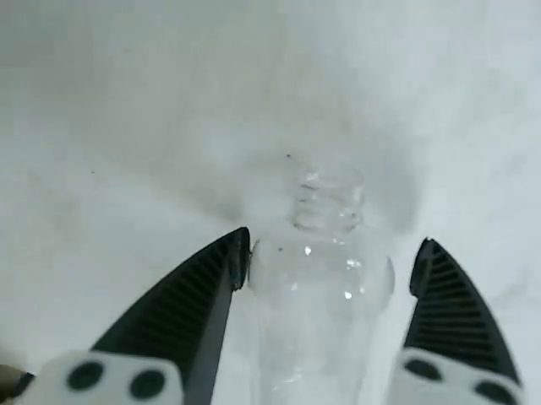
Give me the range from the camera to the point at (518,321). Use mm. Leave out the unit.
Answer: 152
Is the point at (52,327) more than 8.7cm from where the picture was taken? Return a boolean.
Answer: True
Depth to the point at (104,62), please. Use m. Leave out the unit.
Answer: 0.117
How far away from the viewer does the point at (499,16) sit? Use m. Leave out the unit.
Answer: 0.107
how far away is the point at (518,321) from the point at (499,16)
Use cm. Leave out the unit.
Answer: 11.5
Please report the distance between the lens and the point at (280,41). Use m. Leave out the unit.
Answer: 0.113
